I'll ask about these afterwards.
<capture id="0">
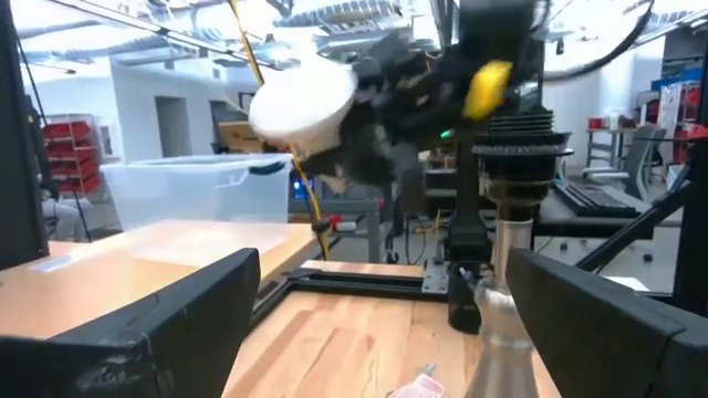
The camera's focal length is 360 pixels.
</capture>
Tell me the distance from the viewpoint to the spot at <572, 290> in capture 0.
80 mm
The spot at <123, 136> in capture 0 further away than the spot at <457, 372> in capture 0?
Yes
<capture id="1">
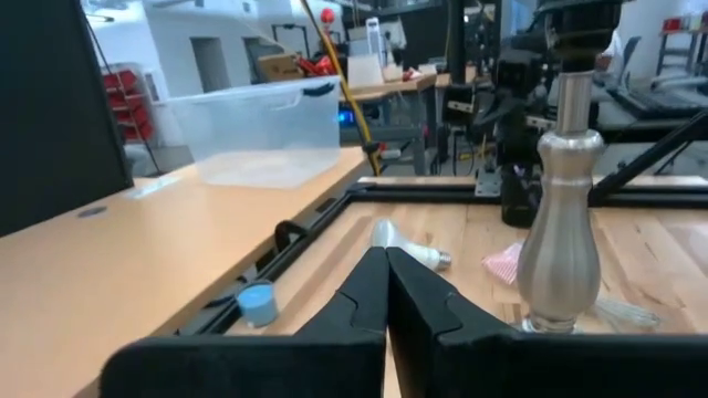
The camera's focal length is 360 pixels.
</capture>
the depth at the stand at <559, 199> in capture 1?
246 mm
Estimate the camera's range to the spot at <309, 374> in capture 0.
507 mm
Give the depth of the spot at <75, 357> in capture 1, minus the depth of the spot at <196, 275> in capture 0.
343 mm
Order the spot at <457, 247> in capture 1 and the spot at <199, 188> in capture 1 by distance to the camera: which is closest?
The spot at <457, 247> in capture 1
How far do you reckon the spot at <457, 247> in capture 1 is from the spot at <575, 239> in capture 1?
354 mm
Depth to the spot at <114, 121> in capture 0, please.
5331 mm
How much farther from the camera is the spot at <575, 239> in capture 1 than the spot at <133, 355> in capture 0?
197 mm
